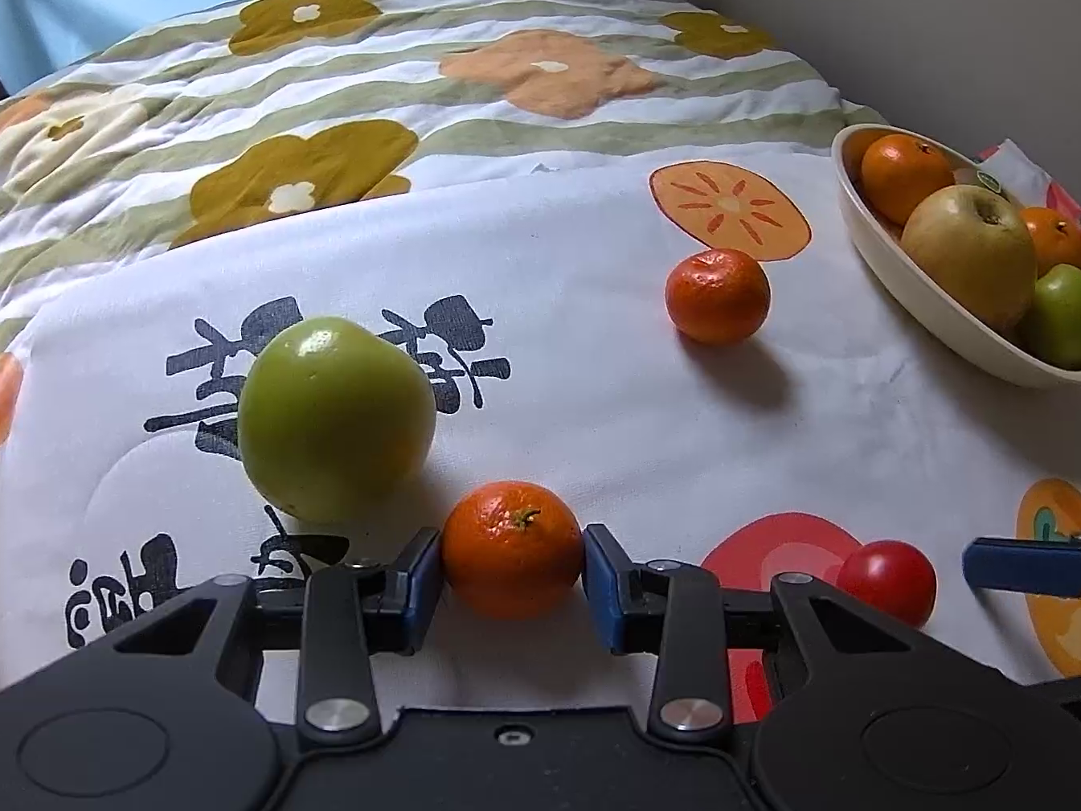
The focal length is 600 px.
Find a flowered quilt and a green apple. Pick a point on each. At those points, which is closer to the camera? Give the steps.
Flowered quilt: at (223, 119), depth ≈ 65.3 cm
Green apple: at (334, 405), depth ≈ 14.4 cm
Depths: 14.4 < 65.3
Answer: green apple
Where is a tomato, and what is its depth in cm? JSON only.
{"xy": [888, 576], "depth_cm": 14.5}
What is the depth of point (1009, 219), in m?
0.193
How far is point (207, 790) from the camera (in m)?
0.045
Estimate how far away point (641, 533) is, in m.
0.176
